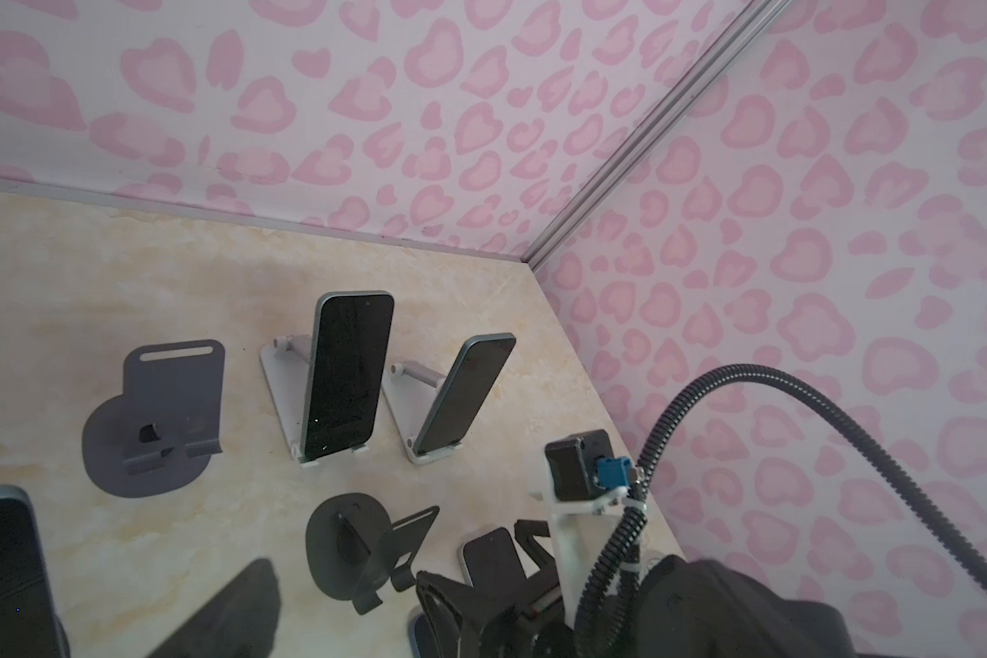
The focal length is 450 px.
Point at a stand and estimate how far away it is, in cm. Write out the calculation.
Position in the image: (344, 567)
Endpoints: (357, 612), (376, 500)
Apparent size = √((376 − 357)² + (612 − 500)²) = 114 px
Actual size ≈ 9.9 cm
Distance from the camera = focal length × actual size ÷ apparent size = 450 × 9.9 ÷ 114 = 39.1 cm
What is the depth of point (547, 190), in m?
0.78
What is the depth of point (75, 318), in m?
0.37
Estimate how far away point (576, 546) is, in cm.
24.3
